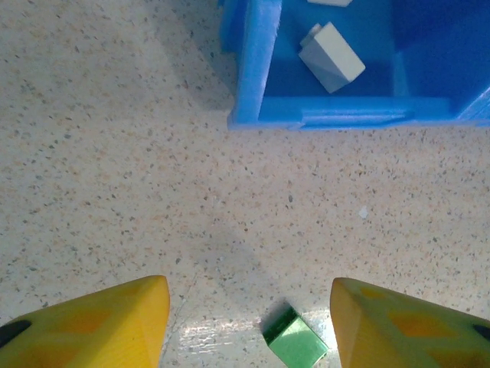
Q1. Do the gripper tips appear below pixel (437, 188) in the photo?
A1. Yes

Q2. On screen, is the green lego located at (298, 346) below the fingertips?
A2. Yes

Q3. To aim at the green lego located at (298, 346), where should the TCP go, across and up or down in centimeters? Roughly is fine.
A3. Right 4 centimetres and down 13 centimetres

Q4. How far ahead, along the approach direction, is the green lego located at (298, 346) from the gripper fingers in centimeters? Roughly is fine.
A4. 7 centimetres

